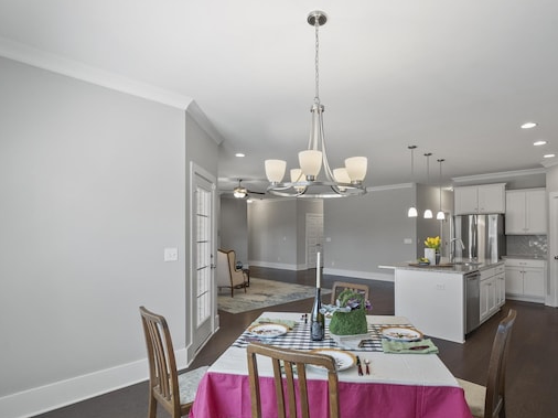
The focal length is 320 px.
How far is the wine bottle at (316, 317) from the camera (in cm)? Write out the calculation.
Opposite edges: (317, 287), (317, 341)
Real size ≈ 31.0 cm
Apparent size = 341 - 287 = 54 px
Depth = focal length × real size / apparent size = 320 × 31.0 / 54 = 183.7 cm
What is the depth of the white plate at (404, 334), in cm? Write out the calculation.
Opposite edges: (381, 332), (422, 335)
Real size ≈ 25.0 cm
Apparent size = √((422 - 381)² + (335 - 332)²) = 41 px
Depth = focal length × real size / apparent size = 320 × 25.0 / 41 = 195.1 cm
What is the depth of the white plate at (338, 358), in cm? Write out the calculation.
Opposite edges: (313, 351), (356, 356)
Real size ≈ 21.2 cm
Apparent size = √((356 - 313)² + (356 - 351)²) = 43 px
Depth = focal length × real size / apparent size = 320 × 21.2 / 43 = 157.8 cm
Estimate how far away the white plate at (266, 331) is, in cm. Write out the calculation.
Opposite edges: (248, 330), (288, 330)
Real size ≈ 24.1 cm
Apparent size = 288 - 248 = 40 px
Depth = focal length × real size / apparent size = 320 × 24.1 / 40 = 192.8 cm
